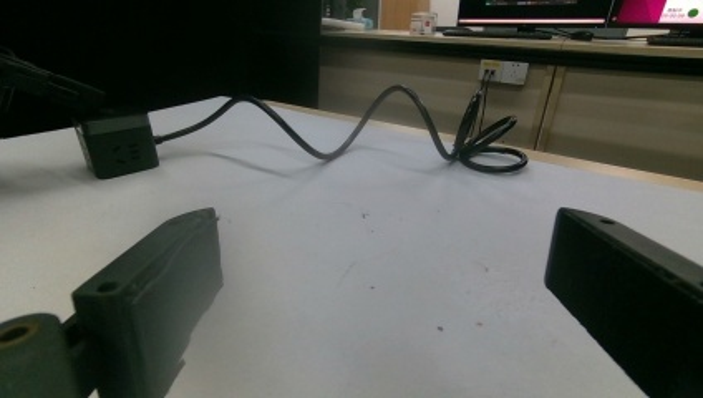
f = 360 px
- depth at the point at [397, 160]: 40.3 cm
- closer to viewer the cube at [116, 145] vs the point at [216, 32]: The cube at [116, 145]
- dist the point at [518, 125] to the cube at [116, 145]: 141.6 cm
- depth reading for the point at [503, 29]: 152.3 cm
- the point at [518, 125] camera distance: 142.3 cm
